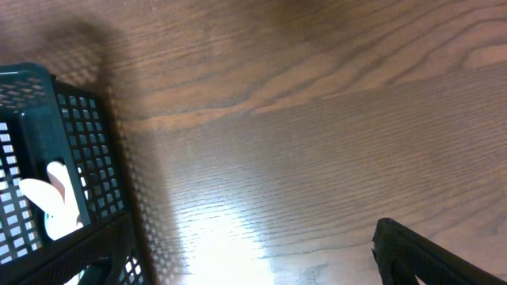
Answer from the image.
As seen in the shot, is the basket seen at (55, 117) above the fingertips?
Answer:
Yes.
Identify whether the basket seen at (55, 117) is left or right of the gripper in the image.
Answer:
Left.
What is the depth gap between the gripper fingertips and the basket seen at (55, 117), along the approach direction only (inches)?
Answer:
4.7 in.
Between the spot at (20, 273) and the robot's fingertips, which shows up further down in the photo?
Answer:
The spot at (20, 273).
